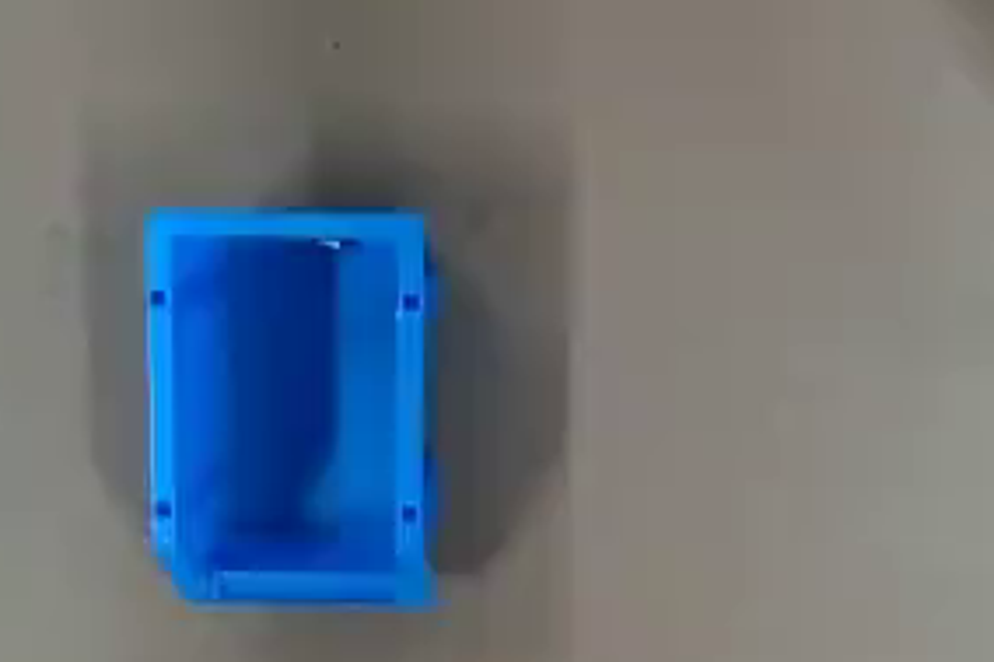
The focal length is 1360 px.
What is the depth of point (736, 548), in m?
0.640
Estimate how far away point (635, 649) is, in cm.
64.7
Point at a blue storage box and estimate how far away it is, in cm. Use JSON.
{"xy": [288, 334], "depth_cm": 62.8}
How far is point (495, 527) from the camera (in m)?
0.641
